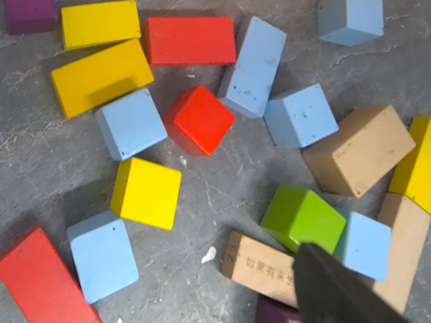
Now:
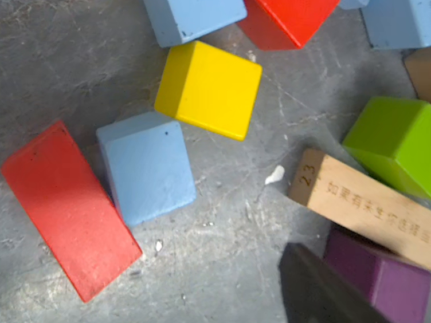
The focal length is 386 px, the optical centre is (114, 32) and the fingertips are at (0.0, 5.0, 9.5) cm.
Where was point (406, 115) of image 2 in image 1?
[296, 200]
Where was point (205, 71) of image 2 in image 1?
[139, 180]
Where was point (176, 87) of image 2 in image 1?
[121, 193]
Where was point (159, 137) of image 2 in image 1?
[108, 233]
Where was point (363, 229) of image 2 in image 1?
[278, 296]
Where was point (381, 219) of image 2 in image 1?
[292, 285]
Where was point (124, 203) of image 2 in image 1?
[86, 287]
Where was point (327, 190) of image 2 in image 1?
[246, 264]
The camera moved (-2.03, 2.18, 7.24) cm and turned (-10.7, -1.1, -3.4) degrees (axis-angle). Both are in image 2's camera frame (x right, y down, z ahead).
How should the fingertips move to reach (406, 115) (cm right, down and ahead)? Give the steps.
Match in image 1: (296, 200)
Lens distortion: small
Without the rotation = (296, 200) rotated by (10.7, 1.1, 3.4) degrees = (286, 131)
Parallax in x = 286 − 406 = -120 px
Pixels from centre = 286 − 114 = 172 px
Depth = (focal length × move right − pixels from centre × move ahead) / parallax = (386 × (-2.03) − 172 × 7.24) / (-120) = (-783.58 − 1245.28) / (-120) = -2028.86 / (-120) = 16.9 cm
Right of the camera ≈ 12.9 cm
Down from the camera ≈ 3.4 cm
From the fingertips = (right, down, depth) − fingertips = (12.9, 3.4, 16.9) − (0.0, 5.0, 9.5) = (12.9, -1.6, 7.4) cm
Between the fingers? no
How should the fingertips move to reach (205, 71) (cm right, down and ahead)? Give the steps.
Match in image 1: (139, 180)
Lens distortion: small
Without the rotation = (139, 180) rotated by (10.7, 1.1, 3.4) degrees = (139, 104)
Parallax in x = 139 − 205 = -66 px
Pixels from centre = 139 − 114 = 25 px
Depth = (focal length × move right − pixels from centre × move ahead) / parallax = (386 × (-2.03) − 25 × 7.24) / (-66) = (-783.58 − 181) / (-66) = -964.58 / (-66) = 14.6 cm
Right of the camera = (x − centre x) × depth / focal length = (205 − 114) × 14.6 / 386 = 3.4 cm
Down from the camera = (y − centre y) × depth / focal length = (71 − 32) × 14.6 / 386 = 1.5 cm
From the fingertips = (right, down, depth) − fingertips = (3.4, 1.5, 14.6) − (0.0, 5.0, 9.5) = (3.4, -3.5, 5.1) cm
Between the fingers? no
